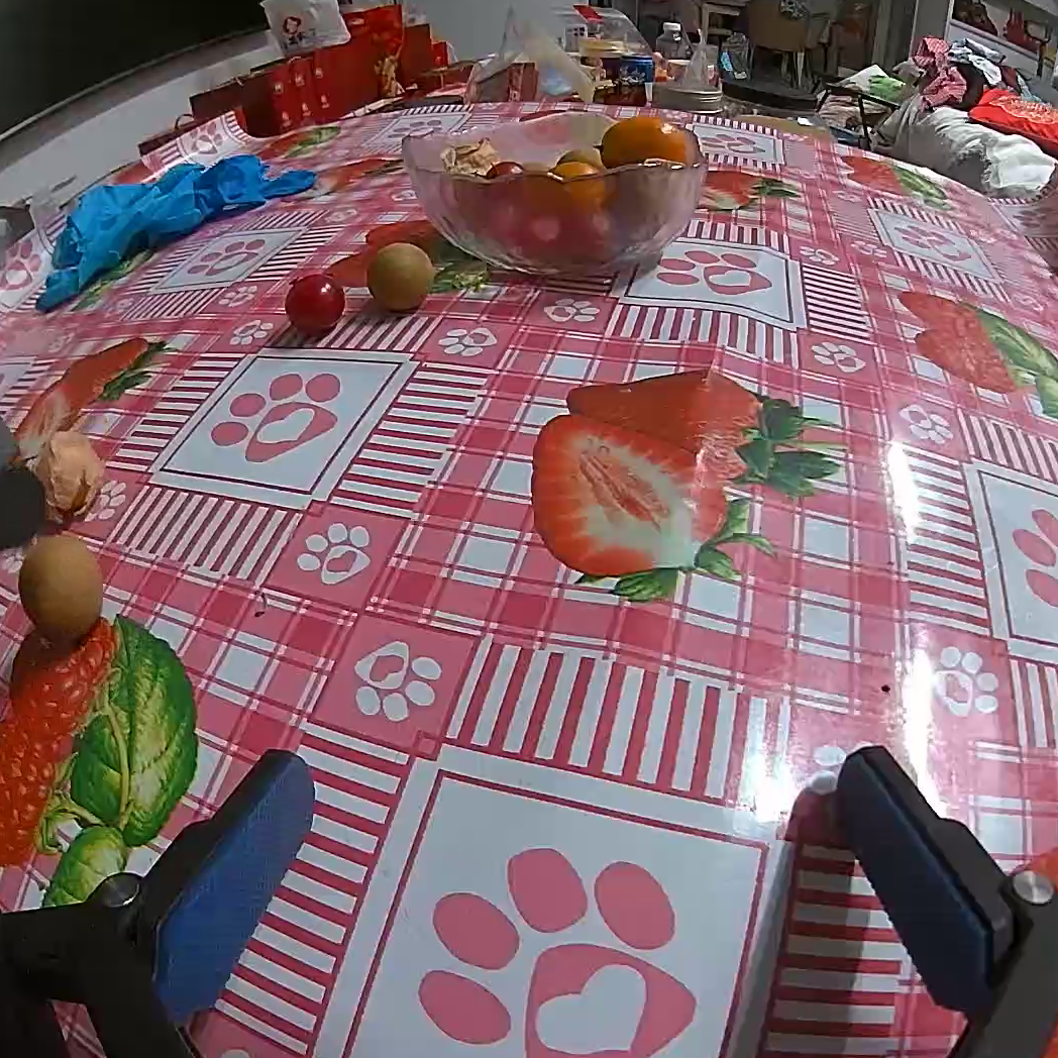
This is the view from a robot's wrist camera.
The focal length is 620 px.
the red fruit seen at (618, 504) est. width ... 0.048 m
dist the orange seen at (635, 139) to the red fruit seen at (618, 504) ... 0.177 m
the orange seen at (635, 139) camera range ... 0.212 m
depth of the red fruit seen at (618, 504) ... 0.153 m
